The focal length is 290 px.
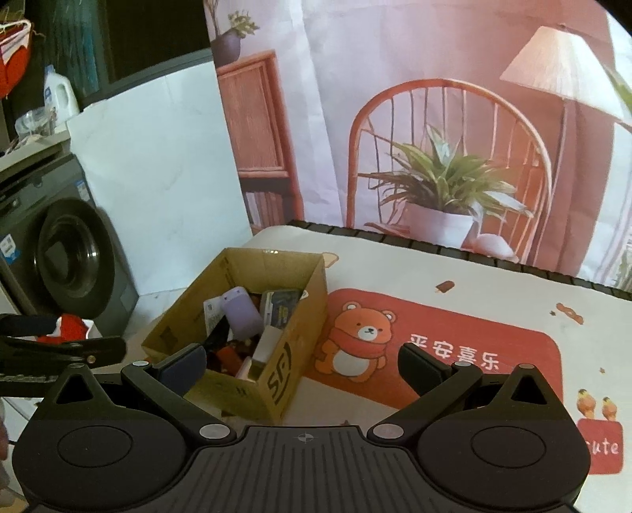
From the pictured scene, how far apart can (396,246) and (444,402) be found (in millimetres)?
535

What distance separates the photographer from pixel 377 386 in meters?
0.326

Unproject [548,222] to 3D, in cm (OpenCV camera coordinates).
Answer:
(45.3, -9.8, 39.7)

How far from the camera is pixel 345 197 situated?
2.069ft

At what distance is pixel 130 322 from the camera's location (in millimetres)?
1257

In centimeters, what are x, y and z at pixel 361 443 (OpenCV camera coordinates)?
(1.2, 3.5, 5.3)

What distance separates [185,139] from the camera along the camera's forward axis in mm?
999

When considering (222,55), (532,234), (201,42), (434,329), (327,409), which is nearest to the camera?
(327,409)

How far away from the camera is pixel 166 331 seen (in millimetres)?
325

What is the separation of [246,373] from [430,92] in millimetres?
512

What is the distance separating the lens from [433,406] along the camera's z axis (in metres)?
0.065

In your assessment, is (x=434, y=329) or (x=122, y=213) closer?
(x=434, y=329)

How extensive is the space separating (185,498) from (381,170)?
1.938ft

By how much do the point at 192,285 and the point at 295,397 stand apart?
0.630 ft

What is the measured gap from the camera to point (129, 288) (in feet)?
4.300

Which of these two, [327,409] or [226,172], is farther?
[226,172]

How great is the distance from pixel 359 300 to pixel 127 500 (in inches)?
17.28

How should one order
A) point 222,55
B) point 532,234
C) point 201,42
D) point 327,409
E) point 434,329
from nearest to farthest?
point 327,409 < point 434,329 < point 532,234 < point 222,55 < point 201,42

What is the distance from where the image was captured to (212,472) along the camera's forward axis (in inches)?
1.72

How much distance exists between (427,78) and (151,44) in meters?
1.185

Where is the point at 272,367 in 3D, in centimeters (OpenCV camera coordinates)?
(-2.7, 8.5, 26.0)

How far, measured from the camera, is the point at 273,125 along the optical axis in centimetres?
60.0

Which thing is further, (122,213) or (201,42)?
(122,213)
